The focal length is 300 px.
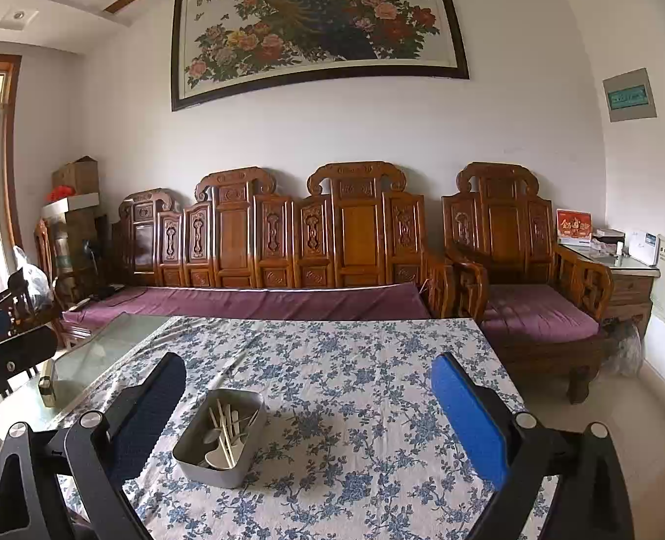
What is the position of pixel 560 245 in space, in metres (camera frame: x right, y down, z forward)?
(1.294, -0.139, 1.344)

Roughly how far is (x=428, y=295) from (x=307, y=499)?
109.3 centimetres

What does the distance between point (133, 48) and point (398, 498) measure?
2793 millimetres

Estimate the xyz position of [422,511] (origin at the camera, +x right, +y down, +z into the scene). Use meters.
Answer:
(0.143, 0.356, 0.329)

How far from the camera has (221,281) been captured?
5.519ft

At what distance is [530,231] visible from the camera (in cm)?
141.3

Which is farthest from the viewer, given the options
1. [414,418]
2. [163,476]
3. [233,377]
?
[233,377]

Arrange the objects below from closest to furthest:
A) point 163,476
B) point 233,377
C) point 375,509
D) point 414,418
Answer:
point 375,509, point 163,476, point 414,418, point 233,377

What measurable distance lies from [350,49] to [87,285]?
2.19 m

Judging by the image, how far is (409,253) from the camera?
5.023ft

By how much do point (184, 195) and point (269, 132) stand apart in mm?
684

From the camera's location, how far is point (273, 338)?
0.87 meters

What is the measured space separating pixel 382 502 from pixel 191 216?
178.1cm

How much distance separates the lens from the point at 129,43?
142.2 cm

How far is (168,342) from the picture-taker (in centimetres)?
84.4

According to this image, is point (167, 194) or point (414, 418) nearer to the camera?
point (414, 418)

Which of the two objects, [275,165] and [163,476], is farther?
[275,165]

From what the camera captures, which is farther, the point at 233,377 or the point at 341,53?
the point at 341,53

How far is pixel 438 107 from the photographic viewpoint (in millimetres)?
1406

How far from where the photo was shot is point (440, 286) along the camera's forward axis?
1.11m

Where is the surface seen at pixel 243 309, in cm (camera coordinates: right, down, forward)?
(-41.1, 18.3, 135.7)

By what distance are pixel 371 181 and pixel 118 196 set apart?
1797mm

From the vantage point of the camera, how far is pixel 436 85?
1370mm
